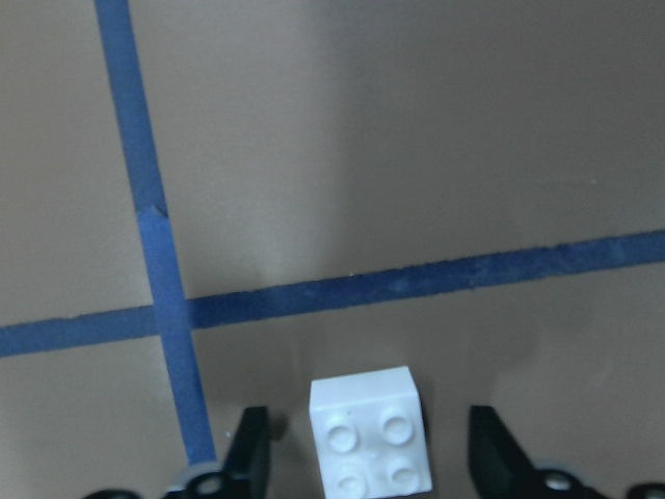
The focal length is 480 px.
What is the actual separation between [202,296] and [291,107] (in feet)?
0.22

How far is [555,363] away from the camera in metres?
0.16

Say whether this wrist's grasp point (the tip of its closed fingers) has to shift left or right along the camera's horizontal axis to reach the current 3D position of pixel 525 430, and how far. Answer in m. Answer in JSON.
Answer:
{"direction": "right", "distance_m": 0.053}

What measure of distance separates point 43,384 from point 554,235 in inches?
7.05

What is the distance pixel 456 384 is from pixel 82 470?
0.443 ft

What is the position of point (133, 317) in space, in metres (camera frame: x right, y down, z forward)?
(-0.068, 0.023, 0.161)

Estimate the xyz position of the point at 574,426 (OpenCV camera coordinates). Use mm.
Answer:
(82, 61, 165)

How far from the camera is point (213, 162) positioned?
0.15 m

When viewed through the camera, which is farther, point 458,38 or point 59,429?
point 59,429

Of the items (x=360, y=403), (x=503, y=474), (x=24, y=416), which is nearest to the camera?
(x=503, y=474)

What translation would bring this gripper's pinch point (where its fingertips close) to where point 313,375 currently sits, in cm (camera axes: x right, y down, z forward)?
(-2.0, -1.5, 0.3)

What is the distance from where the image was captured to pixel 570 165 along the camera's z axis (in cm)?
15.2

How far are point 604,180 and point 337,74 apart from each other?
0.299 ft

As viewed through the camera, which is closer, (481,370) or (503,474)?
(503,474)

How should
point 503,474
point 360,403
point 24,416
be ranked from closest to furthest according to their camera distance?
point 503,474 → point 360,403 → point 24,416

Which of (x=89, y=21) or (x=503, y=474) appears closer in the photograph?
(x=503, y=474)

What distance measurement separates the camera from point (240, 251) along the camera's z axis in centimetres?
15.7

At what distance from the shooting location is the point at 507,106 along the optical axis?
0.15 metres

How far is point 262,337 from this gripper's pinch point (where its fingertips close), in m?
0.05

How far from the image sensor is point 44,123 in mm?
152

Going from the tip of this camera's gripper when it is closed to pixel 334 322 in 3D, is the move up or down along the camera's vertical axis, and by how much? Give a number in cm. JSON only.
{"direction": "up", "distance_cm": 3.4}

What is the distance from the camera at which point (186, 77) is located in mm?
149

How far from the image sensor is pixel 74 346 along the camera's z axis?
0.532 feet

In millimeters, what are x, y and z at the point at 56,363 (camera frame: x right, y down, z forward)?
(-96, 39, 164)

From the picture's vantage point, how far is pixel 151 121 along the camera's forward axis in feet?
0.50

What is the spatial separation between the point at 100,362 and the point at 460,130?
5.59 inches

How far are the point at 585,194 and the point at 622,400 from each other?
0.07m
